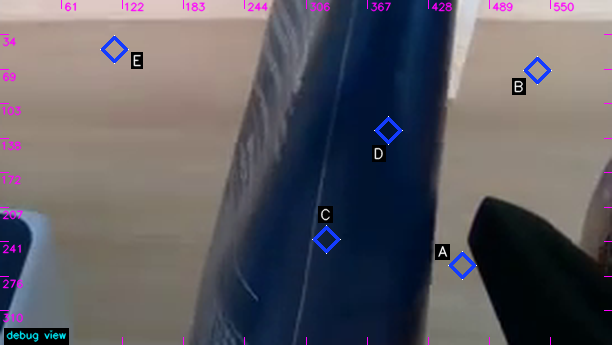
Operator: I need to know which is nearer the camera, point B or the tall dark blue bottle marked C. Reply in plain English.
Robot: The tall dark blue bottle marked C.
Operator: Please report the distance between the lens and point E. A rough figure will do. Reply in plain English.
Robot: Approximately 45 centimetres.
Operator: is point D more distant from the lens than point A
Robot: no
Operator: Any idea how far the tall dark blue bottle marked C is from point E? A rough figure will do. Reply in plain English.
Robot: They're about 38 centimetres apart.
